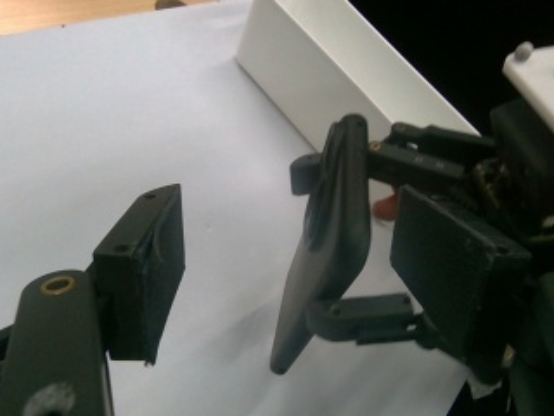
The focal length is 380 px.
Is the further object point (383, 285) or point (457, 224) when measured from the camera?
point (383, 285)

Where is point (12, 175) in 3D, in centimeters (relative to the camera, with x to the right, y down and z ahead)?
(-19.8, -2.4, 26.8)

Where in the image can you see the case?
(329, 252)

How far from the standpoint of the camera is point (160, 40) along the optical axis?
1.299ft

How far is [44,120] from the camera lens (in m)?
0.299

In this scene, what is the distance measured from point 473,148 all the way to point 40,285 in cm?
20.1

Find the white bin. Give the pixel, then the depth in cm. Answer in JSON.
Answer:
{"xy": [317, 78], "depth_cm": 36.0}

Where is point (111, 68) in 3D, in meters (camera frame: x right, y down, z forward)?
(-0.160, -0.135, 0.353)

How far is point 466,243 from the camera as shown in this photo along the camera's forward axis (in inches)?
3.11

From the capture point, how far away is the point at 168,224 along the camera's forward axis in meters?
0.090

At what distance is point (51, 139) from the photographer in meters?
0.294

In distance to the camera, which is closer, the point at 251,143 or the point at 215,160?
the point at 215,160

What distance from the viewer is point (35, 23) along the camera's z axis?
366 mm

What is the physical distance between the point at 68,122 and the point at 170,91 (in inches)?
4.10

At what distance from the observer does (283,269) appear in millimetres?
328

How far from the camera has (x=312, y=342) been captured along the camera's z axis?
0.307 metres

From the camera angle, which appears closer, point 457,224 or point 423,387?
point 457,224

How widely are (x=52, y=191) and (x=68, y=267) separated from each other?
0.209 ft

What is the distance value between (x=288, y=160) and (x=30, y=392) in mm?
355
